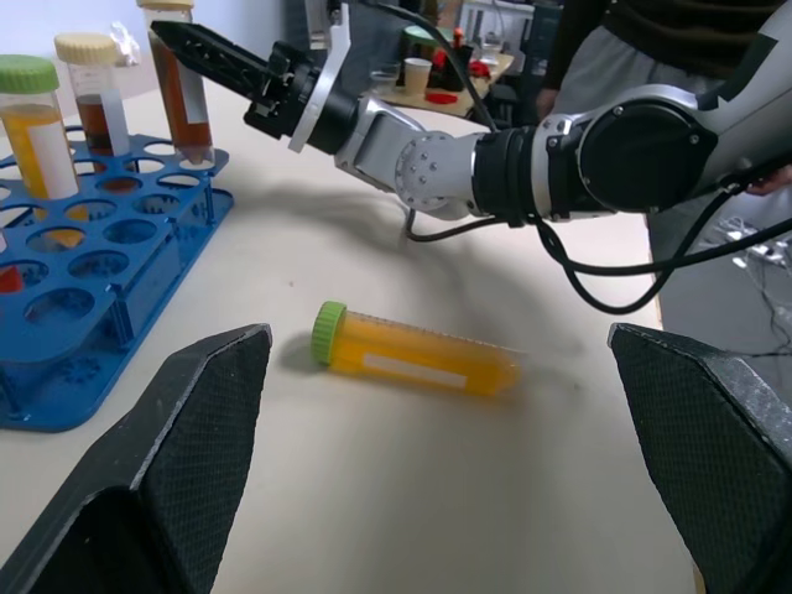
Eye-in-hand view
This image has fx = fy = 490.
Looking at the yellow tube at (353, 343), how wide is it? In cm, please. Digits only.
2.9
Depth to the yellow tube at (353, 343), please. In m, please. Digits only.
0.258
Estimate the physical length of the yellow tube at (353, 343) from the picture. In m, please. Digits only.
0.109
